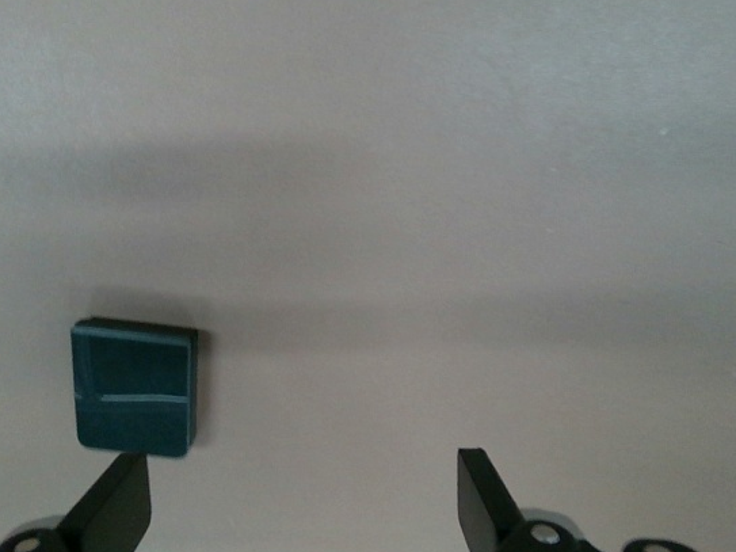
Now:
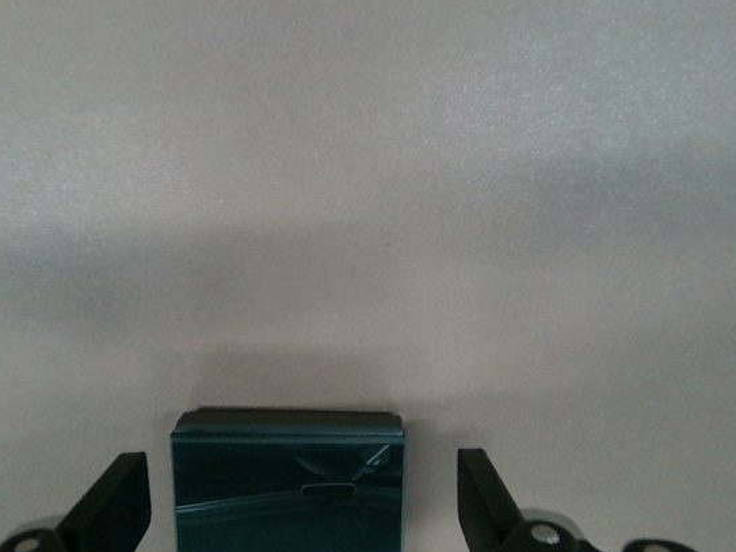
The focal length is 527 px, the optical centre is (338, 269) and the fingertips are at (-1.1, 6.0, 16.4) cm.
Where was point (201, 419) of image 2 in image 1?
[88, 323]
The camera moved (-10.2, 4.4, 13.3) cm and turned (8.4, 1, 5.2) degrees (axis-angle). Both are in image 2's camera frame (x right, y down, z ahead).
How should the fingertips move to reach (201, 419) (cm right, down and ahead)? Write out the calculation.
Match in image 1: (88, 323)
Lens distortion: small
Without the rotation = (88, 323) rotated by (-8.4, -1, -5.2) degrees = (79, 428)
Shift in x = 79 - 201 = -122 px
Pixels from centre = 79 - 338 = -259 px
Depth = (focal length * move right - pixels from centre * move ahead) / shift = (527 * (-10.2) - (-259) * 13.3) / (-122) = (-5375.4 - (-3444.7)) / (-122) = -1930.7 / (-122) = 15.8 cm
Right of the camera = (x - centre x) * depth / focal length = (201 - 338) * 15.8 / 527 = -4.1 cm
Down from the camera = (y - centre y) * depth / focal length = (419 - 269) * 15.8 / 527 = 4.5 cm
Offset = (right, down, depth) - fingertips = (-4.1, 4.5, 15.8) - (-1.1, 6.0, 16.4) = (-3.0, -1.5, -0.6) cm
If I closed now, would that point be between the fingertips? maybe
